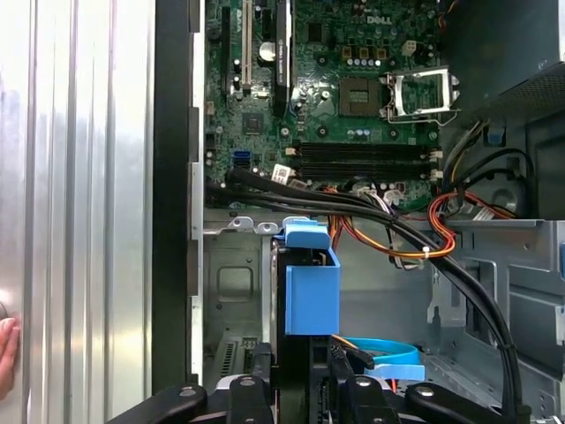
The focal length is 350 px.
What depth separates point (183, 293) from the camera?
19.2 cm

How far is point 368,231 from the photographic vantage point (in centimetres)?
37.5

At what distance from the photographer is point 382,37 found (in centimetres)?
36.6

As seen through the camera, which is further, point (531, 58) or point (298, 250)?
point (531, 58)

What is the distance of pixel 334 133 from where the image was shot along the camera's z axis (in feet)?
1.18

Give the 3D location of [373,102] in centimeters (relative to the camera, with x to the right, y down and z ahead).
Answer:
(9.5, -11.7, 36.1)

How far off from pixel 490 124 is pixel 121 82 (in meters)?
0.39

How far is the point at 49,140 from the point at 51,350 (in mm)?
215

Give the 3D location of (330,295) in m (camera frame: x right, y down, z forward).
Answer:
(0.017, 0.029, 0.127)

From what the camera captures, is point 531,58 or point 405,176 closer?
point 531,58

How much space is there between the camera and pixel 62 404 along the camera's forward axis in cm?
35.1

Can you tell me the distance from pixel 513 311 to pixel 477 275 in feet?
0.16

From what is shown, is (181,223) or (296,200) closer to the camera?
(181,223)

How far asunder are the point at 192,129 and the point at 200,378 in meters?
0.14

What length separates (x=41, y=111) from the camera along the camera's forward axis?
35.6 cm

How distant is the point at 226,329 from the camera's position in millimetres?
358

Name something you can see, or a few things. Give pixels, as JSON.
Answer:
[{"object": "flat blue cable", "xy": [405, 357]}]

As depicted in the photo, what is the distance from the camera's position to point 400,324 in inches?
14.87
